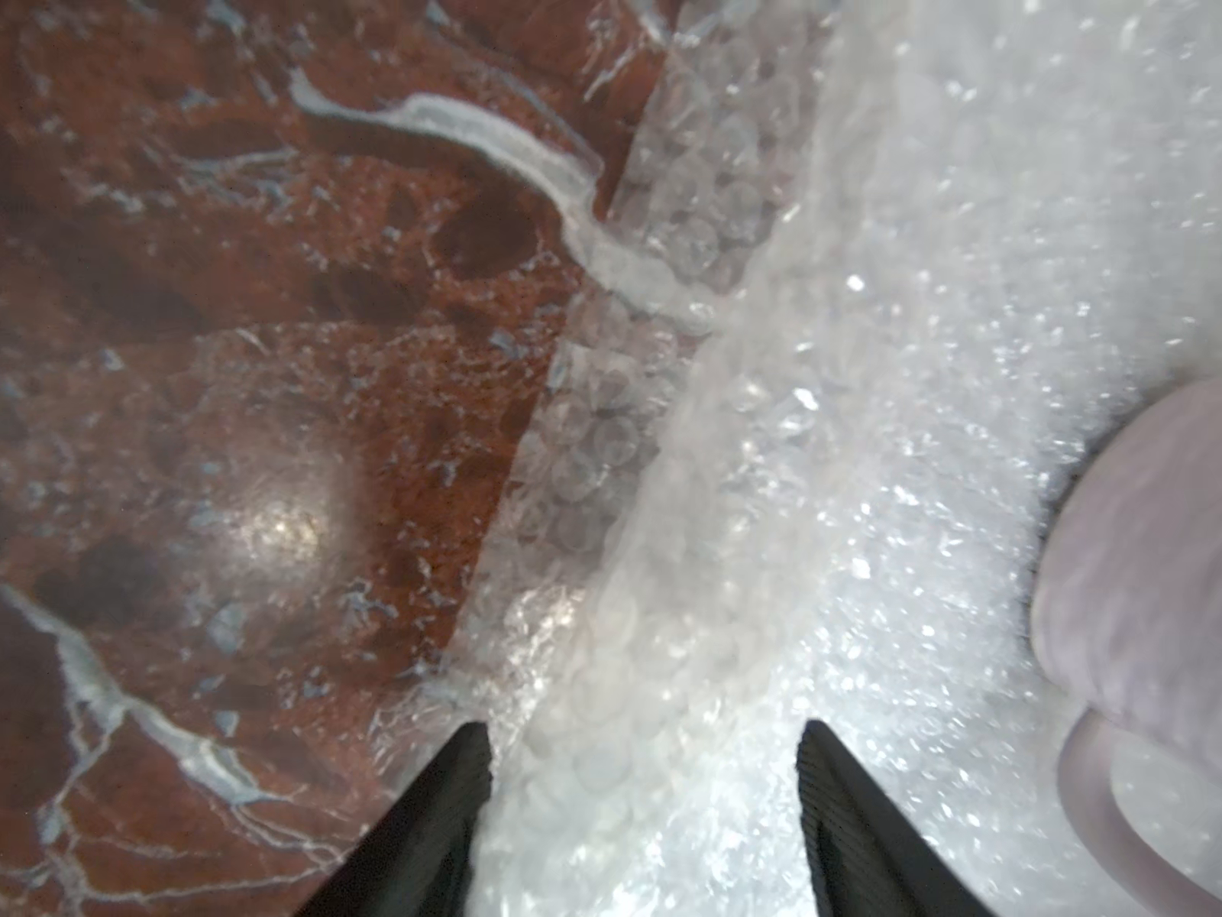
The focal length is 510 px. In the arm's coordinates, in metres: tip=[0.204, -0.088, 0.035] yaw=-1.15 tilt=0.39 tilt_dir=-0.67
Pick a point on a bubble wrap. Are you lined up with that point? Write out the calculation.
Bubble wrap: pixel (1076, 221)
Spot straight below the gripper: (603, 655)
Offset right in the image ≈ 0.125 m
Offset up in the image ≈ 0.091 m
Image right, in the arm's axes = (cos(yaw), sin(yaw)) = (cos(-1.15), sin(-1.15)) = (0.408, -0.913)
Image up, in the arm's axes = (-sin(yaw), cos(yaw)) = (0.913, 0.408)
Move = offset right · image right + offset up · image up = 0.125 · (0.408, -0.913) + 0.091 · (0.913, 0.408) = (0.134, -0.077) m
New position = tip + move = (0.204, -0.088) + (0.134, -0.077) = (0.338, -0.165) m
Length of the move = √(0.134² + (-0.077)²) = 0.155 m
Lined up (within 0.02 m)? 0.155 ≥ 0.02, so no
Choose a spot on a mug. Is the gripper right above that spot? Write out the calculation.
Mug: pixel (1208, 568)
Spot straight below the gripper: (603, 655)
Offset right in the image ≈ 0.138 m
Offset up in the image ≈ 0.016 m
Image right, in the arm's axes = (cos(yaw), sin(yaw)) = (cos(-1.15), sin(-1.15)) = (0.408, -0.913)
Image up, in the arm's axes = (-sin(yaw), cos(yaw)) = (0.913, 0.408)
Move = offset right · image right + offset up · image up = 0.138 · (0.408, -0.913) + 0.016 · (0.913, 0.408) = (0.071, -0.119) m
New position = tip + move = (0.204, -0.088) + (0.071, -0.119) = (0.275, -0.207) m
Length of the move = √(0.071² + (-0.119)²) = 0.139 m
Lined up (within 0.02 m)? 0.139 ≥ 0.02, so no
